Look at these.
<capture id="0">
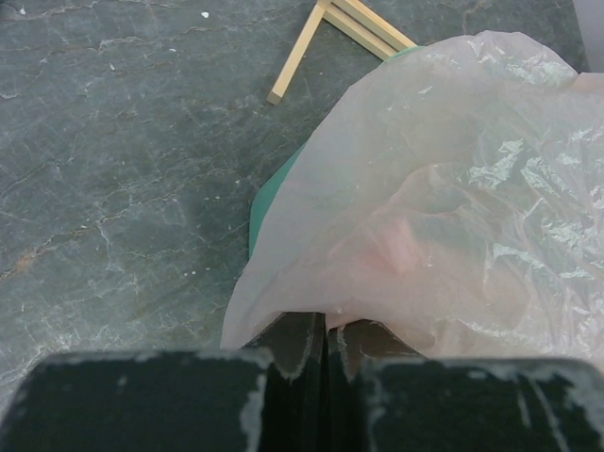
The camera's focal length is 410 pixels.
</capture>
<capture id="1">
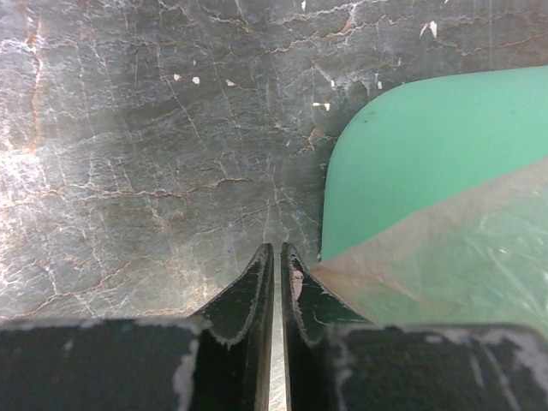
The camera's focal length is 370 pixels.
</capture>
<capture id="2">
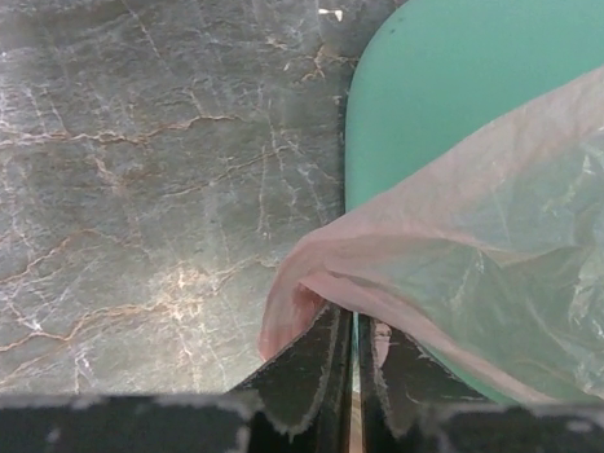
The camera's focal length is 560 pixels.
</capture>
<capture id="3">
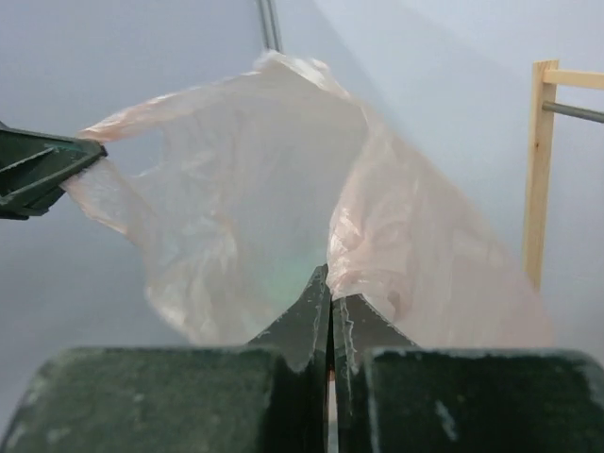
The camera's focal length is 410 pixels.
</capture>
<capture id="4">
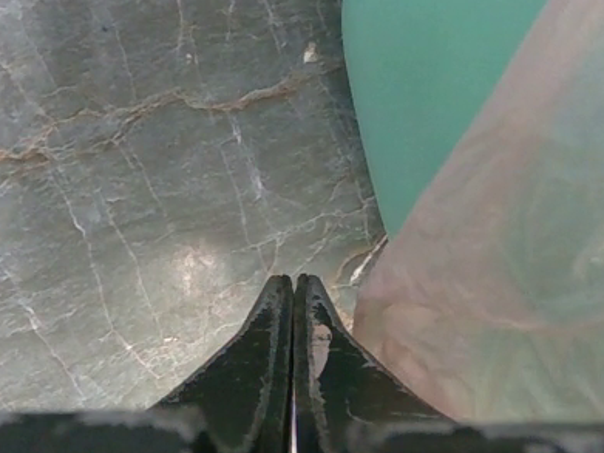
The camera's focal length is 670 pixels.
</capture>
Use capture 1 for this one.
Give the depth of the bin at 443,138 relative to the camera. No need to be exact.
116 mm.
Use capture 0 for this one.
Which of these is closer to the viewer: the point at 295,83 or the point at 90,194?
The point at 90,194.
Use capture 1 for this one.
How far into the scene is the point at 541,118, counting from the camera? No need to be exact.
95 mm.
